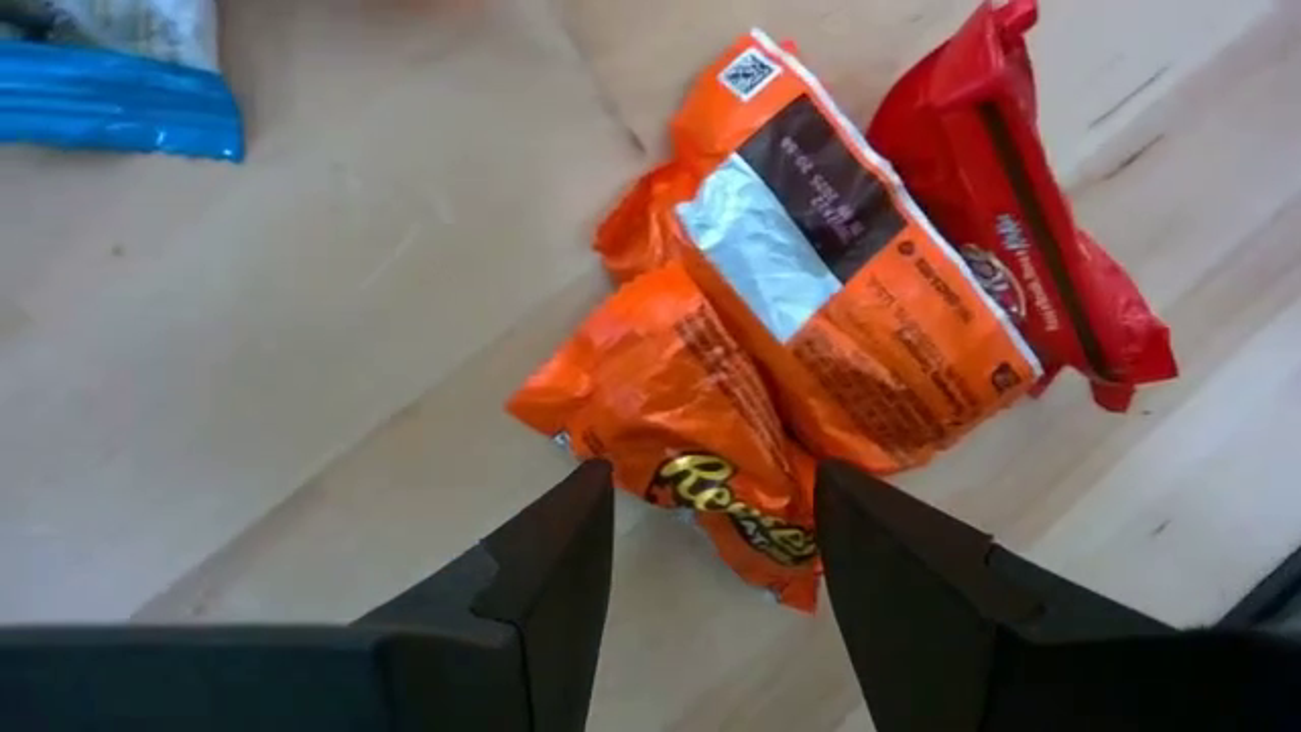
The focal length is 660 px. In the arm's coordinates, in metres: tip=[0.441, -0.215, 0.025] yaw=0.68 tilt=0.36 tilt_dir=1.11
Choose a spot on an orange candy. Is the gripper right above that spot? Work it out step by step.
Orange candy: pixel (734, 533)
Where the gripper would land: (716, 487)
Offset right in the picture ≈ 0.005 m
Offset up in the picture ≈ -0.010 m
Picture right, in the arm's axes = (cos(yaw), sin(yaw)) = (cos(0.68), sin(0.68)) = (0.778, 0.629)
Picture up, in the arm's axes = (-sin(yaw), cos(yaw)) = (-0.629, 0.778)
Move = offset right * picture right + offset up * picture up = 0.005 * (0.778, 0.629) + (-0.010) * (-0.629, 0.778) = (0.010, -0.005) m
Goal = tip + move = (0.441, -0.215) + (0.010, -0.005) = (0.451, -0.220) m
Distance to move = sqrt(0.010^2 + (-0.005)^2) = 0.011 m
Lined up (within 0.02 m)? 0.011 < 0.02, so yes
